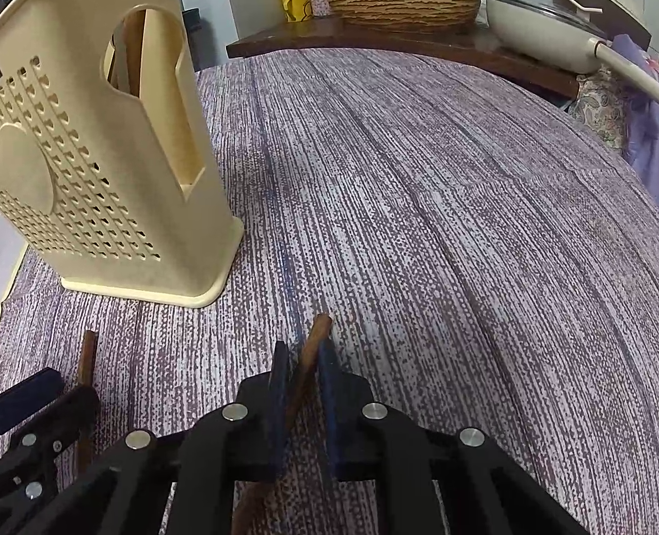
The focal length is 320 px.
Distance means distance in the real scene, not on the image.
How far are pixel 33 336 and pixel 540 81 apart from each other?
772 millimetres

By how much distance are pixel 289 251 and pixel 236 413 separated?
0.103 meters

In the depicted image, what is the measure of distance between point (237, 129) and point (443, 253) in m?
0.210

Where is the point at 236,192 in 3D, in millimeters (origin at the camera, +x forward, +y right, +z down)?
(200, -61, -50)

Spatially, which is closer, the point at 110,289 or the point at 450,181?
the point at 110,289

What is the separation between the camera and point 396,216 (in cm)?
17.4

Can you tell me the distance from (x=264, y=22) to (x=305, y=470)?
0.980 meters

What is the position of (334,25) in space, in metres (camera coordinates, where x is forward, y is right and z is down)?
(0.611, 0.026, -0.590)

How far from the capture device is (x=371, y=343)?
13.0cm

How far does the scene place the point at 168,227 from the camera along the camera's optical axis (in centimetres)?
11.1

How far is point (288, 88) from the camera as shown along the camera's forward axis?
314mm

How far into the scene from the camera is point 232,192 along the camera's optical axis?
0.200 metres

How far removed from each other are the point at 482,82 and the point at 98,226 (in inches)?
16.50

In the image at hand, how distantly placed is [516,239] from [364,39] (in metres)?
0.550

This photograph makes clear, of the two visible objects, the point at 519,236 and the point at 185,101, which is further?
the point at 519,236

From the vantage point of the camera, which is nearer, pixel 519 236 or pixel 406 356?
pixel 406 356

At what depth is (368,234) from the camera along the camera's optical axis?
0.552 feet

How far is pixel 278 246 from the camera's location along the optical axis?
0.549 ft

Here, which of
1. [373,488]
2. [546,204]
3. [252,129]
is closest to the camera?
[373,488]

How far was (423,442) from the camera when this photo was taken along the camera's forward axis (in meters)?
0.062

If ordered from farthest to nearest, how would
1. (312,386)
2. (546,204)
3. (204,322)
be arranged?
(546,204) > (204,322) > (312,386)

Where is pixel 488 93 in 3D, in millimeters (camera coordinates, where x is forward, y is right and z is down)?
(295, 189, -200)

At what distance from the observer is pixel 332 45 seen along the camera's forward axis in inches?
20.96
